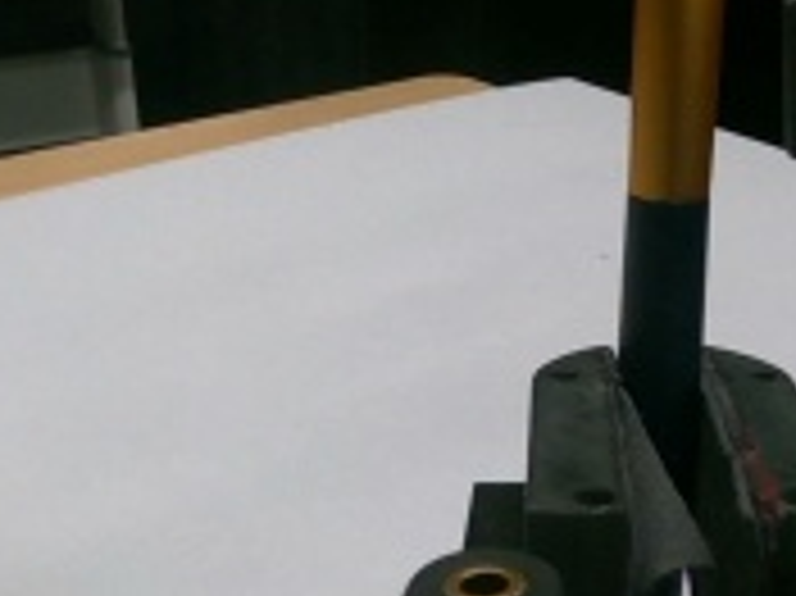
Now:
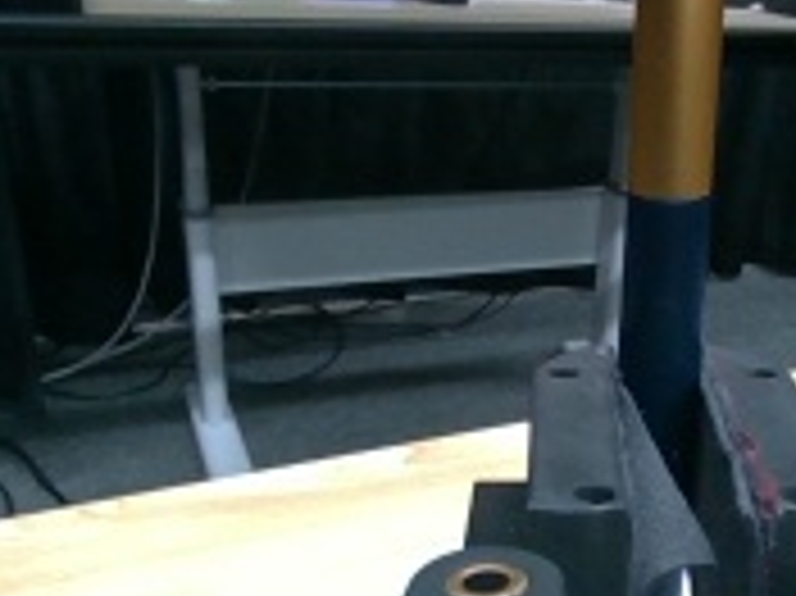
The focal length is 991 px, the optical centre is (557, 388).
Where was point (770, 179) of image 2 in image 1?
[298, 34]
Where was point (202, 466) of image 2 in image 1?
out of view
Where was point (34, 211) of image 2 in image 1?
out of view
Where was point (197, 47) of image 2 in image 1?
out of view
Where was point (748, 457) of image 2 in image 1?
on the gripper
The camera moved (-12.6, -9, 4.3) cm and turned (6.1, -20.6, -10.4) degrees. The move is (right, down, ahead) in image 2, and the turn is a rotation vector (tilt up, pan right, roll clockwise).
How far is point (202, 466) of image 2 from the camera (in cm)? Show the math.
Match in image 1: out of view, so can't triangulate
Depth ≈ 167.5 cm
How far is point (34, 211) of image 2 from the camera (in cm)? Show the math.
Match in image 1: out of view, so can't triangulate
Depth ≈ 165.0 cm
